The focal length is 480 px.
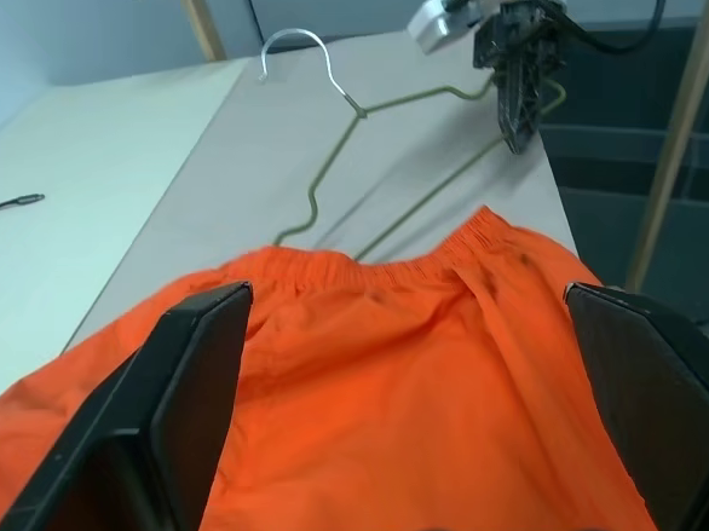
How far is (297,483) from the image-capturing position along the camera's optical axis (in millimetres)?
235

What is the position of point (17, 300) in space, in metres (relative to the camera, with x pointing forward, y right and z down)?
(0.418, -0.297, 0.031)

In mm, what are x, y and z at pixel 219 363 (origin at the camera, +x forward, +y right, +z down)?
(84, -24, 17)

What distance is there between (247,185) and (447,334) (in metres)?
0.280

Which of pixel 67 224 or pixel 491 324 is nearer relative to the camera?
pixel 491 324

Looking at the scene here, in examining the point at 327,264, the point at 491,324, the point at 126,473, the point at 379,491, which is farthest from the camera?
the point at 327,264

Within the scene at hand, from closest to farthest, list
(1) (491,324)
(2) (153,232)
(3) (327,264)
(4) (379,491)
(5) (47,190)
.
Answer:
1. (4) (379,491)
2. (1) (491,324)
3. (3) (327,264)
4. (2) (153,232)
5. (5) (47,190)

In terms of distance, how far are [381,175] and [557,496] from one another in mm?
304

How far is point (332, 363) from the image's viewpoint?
0.285m

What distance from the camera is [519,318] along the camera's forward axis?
0.277 meters

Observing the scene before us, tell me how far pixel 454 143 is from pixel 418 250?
0.150m

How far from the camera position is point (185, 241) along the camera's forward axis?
43.1cm

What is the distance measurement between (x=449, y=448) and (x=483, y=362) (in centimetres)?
5.4

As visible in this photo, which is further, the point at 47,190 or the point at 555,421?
the point at 47,190

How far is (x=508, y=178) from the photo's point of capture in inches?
15.70

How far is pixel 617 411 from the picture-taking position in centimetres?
8.4

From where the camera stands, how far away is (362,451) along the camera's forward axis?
0.793ft

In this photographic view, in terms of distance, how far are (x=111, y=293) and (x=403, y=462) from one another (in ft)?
0.959

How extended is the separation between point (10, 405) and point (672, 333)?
0.361 meters

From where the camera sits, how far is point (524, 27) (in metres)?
0.346

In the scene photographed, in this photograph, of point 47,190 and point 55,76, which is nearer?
point 47,190

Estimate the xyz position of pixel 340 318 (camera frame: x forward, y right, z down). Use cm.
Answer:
(30.5, -0.9, 3.4)

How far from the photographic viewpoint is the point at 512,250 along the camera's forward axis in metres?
0.314
